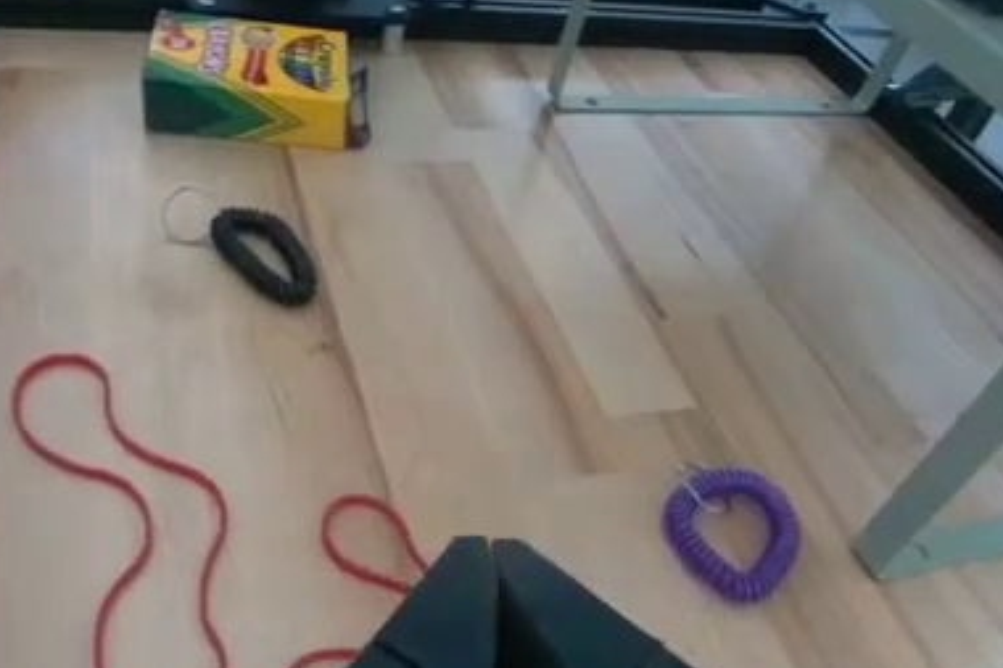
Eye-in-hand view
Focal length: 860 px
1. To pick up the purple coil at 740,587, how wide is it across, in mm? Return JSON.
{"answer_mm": 45}
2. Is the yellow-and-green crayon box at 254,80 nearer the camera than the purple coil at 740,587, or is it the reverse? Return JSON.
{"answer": "purple coil"}
